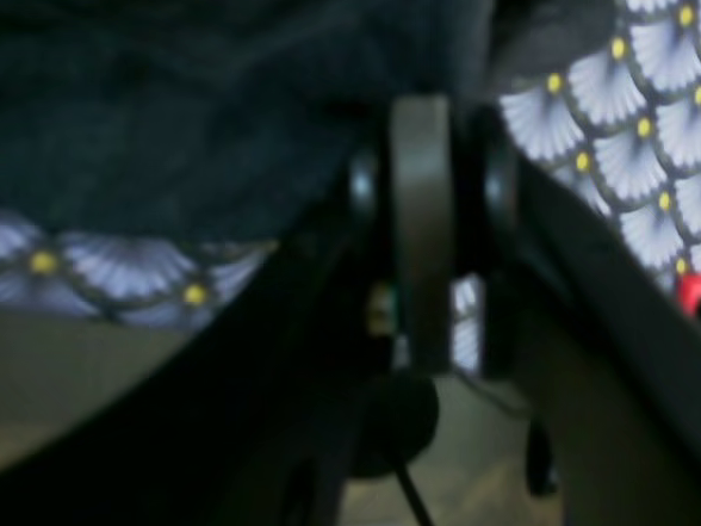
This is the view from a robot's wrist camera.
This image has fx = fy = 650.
Relative to the camera, the surface at (91, 154) sits at a depth of 0.166 metres.
From the viewpoint of this photo, the surface at (246, 4) is 0.157 metres away.
Of the surface at (45, 125) and the surface at (506, 99), the lower depth value goes to the surface at (45, 125).
From the surface at (45, 125) to the surface at (506, 99) it is 0.127 metres.
The straight-line distance between the surface at (464, 471) and the surface at (91, 154) is 1.072 metres.
